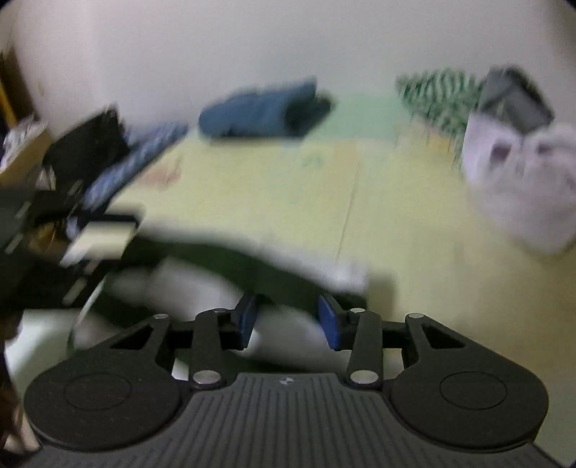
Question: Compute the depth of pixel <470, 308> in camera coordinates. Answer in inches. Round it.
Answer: Looking through the camera, pixel <470, 308> is about 6 in away.

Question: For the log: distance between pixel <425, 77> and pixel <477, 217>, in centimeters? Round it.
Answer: The Euclidean distance from pixel <425, 77> to pixel <477, 217> measures 29 cm.

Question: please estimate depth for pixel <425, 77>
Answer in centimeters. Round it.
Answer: From where the picture was taken, pixel <425, 77> is about 35 cm away.

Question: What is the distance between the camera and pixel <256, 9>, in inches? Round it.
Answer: In this image, the depth of pixel <256, 9> is roughly 16 in.

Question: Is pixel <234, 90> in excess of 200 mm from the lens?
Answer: Yes.

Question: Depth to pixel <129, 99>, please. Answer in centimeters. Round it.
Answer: Relative to the camera, pixel <129, 99> sits at a depth of 73 cm.

